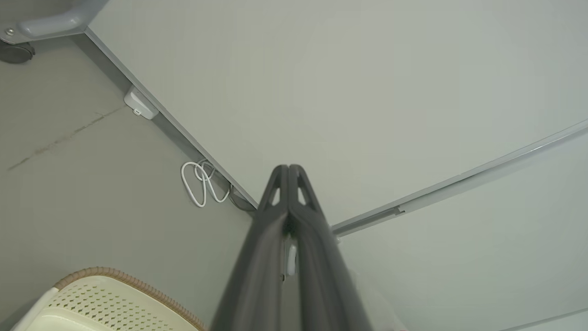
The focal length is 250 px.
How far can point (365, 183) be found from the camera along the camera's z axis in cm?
83.3

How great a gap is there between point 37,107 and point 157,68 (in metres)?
0.27

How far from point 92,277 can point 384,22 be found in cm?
72.7

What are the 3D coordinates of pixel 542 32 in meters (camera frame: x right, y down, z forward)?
(0.589, -0.315, 0.546)

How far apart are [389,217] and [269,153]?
49.2cm

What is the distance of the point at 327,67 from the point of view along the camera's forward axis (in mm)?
629

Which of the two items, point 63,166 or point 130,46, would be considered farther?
point 130,46

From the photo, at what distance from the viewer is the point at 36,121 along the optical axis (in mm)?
487

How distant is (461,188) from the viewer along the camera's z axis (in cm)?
81.9

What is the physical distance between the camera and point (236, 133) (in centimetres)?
75.5

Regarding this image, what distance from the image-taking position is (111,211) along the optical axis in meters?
0.55

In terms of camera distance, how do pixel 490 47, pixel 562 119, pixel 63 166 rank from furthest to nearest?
pixel 562 119 → pixel 490 47 → pixel 63 166

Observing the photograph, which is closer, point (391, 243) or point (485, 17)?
point (485, 17)

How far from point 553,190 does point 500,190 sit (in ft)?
0.57

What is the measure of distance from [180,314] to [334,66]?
2.026 ft

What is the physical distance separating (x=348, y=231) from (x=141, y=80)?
84.8 centimetres

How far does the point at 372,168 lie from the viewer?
0.80 meters

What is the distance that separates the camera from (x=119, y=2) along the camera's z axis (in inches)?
22.38

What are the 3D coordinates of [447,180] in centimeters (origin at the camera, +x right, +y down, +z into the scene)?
(49.9, 4.7, 80.5)

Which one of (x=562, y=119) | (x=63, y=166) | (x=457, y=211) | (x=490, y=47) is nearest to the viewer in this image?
(x=63, y=166)

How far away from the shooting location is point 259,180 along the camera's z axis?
2.789 feet

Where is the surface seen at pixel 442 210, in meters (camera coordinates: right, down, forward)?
(0.521, 0.157, 0.875)

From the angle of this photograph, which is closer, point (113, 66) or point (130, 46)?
point (130, 46)
